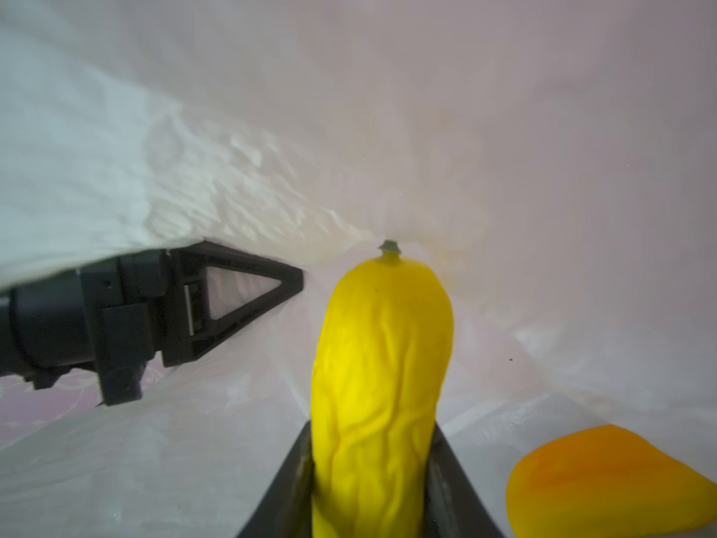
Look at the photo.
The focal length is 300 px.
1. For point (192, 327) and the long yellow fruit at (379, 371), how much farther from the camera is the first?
110 millimeters.
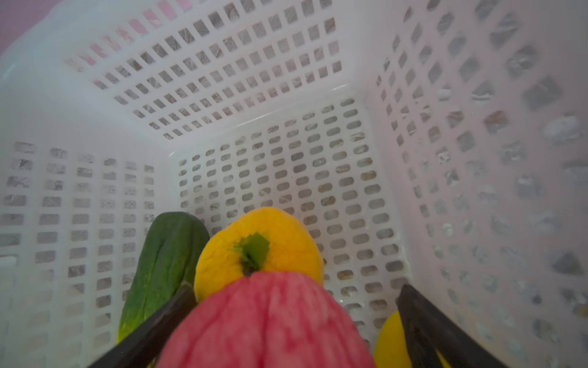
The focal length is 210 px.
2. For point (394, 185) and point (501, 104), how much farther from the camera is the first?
77 millimeters.
